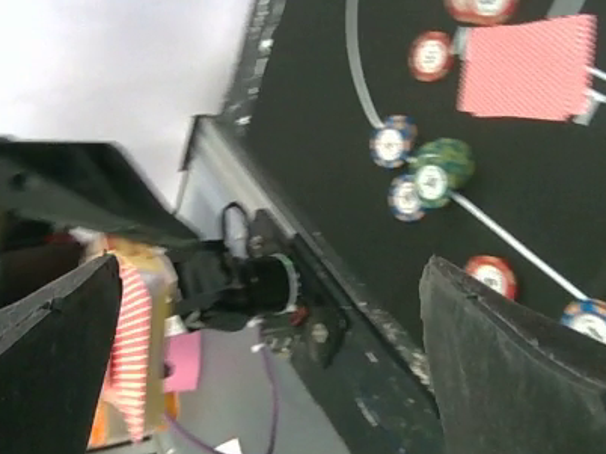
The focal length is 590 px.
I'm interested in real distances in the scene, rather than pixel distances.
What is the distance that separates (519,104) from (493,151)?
39 mm

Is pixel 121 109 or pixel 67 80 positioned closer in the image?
pixel 67 80

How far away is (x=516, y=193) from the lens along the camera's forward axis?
425 mm

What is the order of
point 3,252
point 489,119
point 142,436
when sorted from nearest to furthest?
point 142,436, point 3,252, point 489,119

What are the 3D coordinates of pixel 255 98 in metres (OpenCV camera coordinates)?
(-0.058, -0.157, 0.713)

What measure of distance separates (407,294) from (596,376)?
447 millimetres

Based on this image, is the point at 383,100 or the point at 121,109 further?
the point at 121,109

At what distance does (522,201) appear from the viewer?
42.0 centimetres

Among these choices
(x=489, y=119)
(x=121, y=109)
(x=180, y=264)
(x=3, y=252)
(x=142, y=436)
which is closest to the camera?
(x=142, y=436)

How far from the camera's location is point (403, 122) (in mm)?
501

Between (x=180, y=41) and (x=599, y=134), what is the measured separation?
54.8 cm

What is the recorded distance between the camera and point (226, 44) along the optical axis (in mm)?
775

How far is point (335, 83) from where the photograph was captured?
1.915 feet

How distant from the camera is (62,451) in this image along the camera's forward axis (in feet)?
0.36

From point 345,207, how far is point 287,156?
0.385ft

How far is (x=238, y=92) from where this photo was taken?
29.29 inches

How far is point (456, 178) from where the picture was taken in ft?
1.47

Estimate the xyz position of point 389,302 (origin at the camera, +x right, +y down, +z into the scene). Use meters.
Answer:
(0.077, 0.067, 0.538)

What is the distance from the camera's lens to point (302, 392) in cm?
66.2

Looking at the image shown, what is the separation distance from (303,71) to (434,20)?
0.607 feet

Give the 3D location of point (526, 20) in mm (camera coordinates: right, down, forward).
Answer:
(155, -143, 407)

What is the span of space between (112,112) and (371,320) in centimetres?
45.1

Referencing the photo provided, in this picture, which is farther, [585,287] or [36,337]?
[585,287]
